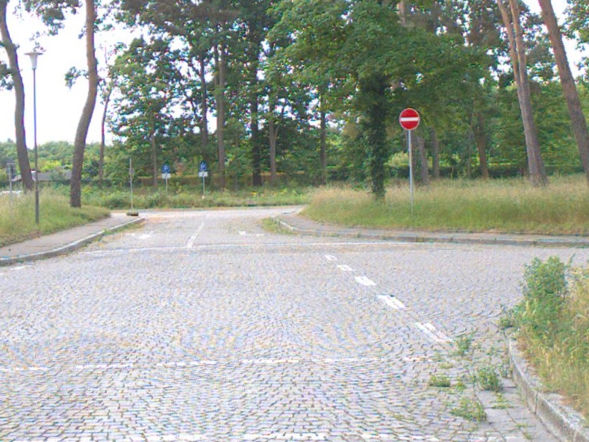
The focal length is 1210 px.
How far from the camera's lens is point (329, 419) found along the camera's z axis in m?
7.85

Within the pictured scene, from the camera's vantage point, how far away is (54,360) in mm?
10464

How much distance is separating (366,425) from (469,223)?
997 inches

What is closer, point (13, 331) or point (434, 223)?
point (13, 331)

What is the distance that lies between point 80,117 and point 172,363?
46.4 meters

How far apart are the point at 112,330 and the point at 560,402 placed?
6.03 meters

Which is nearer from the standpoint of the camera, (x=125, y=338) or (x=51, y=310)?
(x=125, y=338)

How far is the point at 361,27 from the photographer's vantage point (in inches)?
1435

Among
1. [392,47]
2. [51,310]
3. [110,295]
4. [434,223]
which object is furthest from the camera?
[392,47]

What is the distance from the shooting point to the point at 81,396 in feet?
28.2

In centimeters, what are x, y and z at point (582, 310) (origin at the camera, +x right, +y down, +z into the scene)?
(231, 68, 976)

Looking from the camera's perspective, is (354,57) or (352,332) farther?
(354,57)

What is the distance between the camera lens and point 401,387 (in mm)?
8980

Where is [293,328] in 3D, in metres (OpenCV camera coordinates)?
(-0.01, 1.06, 12.48)

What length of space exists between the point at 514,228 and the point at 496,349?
21064 mm

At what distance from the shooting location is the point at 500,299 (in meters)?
15.1

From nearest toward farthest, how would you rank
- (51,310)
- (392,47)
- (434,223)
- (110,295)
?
1. (51,310)
2. (110,295)
3. (434,223)
4. (392,47)

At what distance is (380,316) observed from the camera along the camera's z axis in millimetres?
13312

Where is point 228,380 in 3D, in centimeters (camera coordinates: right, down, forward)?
(-52, 118, 941)

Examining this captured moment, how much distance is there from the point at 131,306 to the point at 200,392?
20.8 ft

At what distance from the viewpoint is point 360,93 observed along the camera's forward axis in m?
41.1

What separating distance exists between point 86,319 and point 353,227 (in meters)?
24.1

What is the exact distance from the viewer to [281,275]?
19.5 metres
